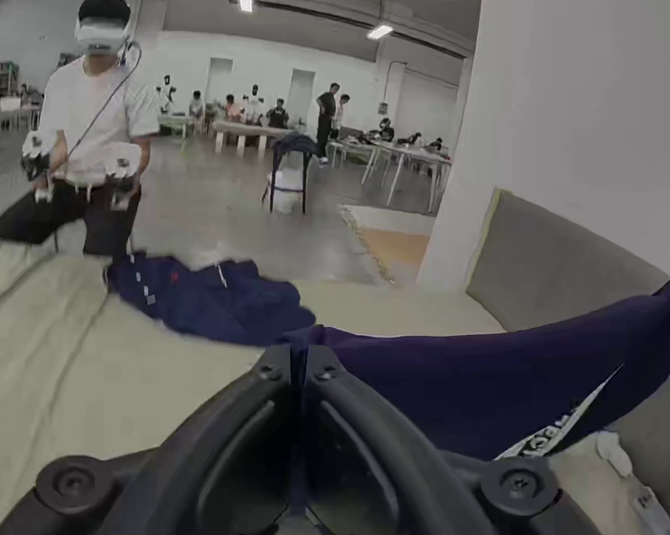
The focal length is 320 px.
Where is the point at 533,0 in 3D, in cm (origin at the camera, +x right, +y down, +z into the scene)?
(80.0, -95.5, 76.5)

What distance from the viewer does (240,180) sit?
3.85 meters

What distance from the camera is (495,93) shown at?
3.540ft

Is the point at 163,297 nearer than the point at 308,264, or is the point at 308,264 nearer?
the point at 163,297

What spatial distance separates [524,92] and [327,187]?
3.68 meters

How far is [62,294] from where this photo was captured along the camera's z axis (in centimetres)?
57.4

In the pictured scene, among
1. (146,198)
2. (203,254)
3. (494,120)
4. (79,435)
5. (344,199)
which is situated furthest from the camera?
(344,199)

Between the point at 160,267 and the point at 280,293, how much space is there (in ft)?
1.02

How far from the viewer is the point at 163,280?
686 millimetres

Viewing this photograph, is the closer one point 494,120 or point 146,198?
point 494,120

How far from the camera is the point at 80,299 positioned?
584mm

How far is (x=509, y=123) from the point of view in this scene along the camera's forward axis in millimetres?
1024

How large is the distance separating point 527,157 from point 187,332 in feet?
3.81

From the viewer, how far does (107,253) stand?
2.646 feet

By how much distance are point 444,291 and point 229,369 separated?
0.78 m

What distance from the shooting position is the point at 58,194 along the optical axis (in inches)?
32.23

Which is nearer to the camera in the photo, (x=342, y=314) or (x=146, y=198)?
(x=342, y=314)

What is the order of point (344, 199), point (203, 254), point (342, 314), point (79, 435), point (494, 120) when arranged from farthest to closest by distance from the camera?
point (344, 199) → point (203, 254) → point (494, 120) → point (342, 314) → point (79, 435)

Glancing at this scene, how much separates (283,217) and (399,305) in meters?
2.14

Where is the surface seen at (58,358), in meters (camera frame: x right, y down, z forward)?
(-0.498, 0.192, 0.429)

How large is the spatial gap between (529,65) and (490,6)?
440mm

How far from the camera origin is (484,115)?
1.15m

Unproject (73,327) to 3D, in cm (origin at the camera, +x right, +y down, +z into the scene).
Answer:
(-52.7, 14.7, 50.6)
